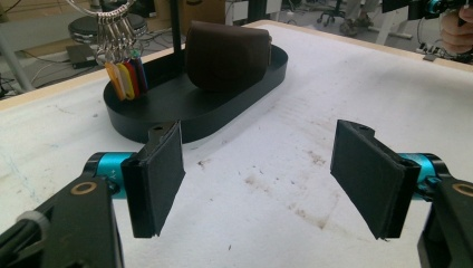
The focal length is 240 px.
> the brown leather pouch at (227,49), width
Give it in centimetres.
10.8 cm
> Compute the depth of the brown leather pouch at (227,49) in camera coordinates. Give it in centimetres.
29.9 cm
